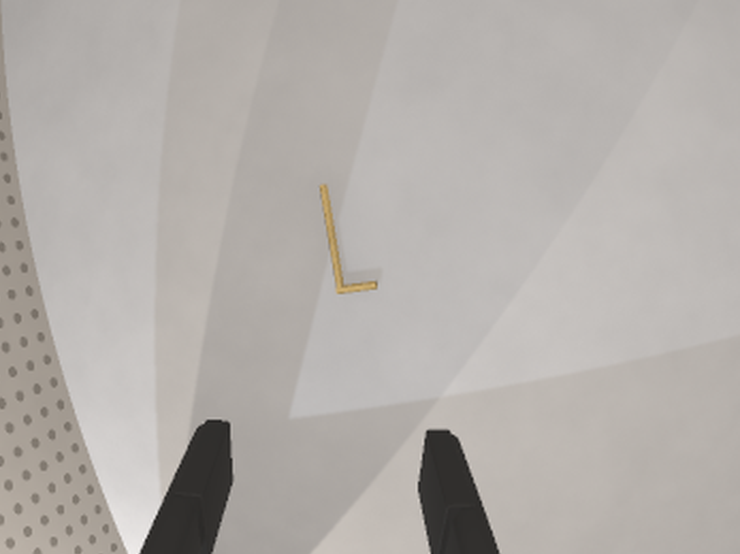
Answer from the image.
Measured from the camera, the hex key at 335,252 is 34.1 cm away.
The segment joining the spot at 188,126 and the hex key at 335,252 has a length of 14.5 cm.
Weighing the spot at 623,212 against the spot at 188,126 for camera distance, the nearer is the spot at 623,212.
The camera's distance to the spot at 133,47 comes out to 36.2 cm.
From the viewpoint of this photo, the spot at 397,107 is 32.6 cm away.
